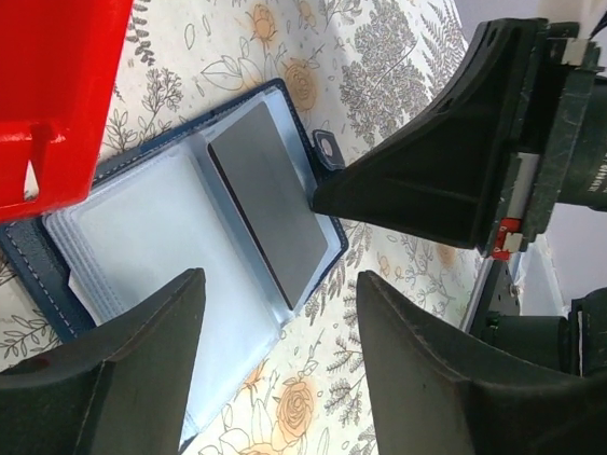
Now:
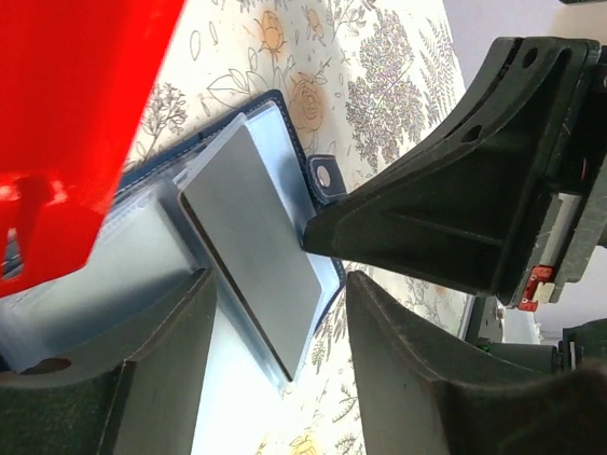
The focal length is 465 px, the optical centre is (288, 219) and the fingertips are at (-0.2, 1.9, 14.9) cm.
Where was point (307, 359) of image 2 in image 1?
[302, 310]
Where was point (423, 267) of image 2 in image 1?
[413, 225]
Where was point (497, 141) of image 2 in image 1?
[467, 111]
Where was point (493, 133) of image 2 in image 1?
[461, 103]
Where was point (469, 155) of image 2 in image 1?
[442, 124]
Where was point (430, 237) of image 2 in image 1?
[418, 198]
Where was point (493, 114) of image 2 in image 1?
[461, 88]
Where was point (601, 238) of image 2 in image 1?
[565, 193]
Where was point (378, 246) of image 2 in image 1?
[375, 207]
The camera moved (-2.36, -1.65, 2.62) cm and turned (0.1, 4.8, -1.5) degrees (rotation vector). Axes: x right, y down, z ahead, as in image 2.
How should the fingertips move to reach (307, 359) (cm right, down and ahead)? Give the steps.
In image 1: (302, 310)
Lens distortion: small
Corrected for the turn = (302, 310) rotated by (-0.1, -4.8, 1.5) degrees = (261, 311)
Shift in y = 311 - 359 = -48 px
Pixels from centre = 311 - 219 = 92 px
Depth = (focal length * move down - pixels from centre * move ahead) / shift = (465 * (-1.65) - 92 * 2.62) / (-48) = (-767.25 - 241.04) / (-48) = -1008.29 / (-48) = 21.0 cm
Right of the camera = (x - centre x) * depth / focal length = (307 - 288) * 21.0 / 465 = 0.9 cm
Down from the camera = (y - centre y) * depth / focal length = (359 - 219) * 21.0 / 465 = 6.3 cm
Offset = (right, down, depth) - fingertips = (0.9, 6.3, 21.0) - (-0.2, 1.9, 14.9) = (1.1, 4.4, 6.1) cm
If I closed now, would that point be between the fingertips? no
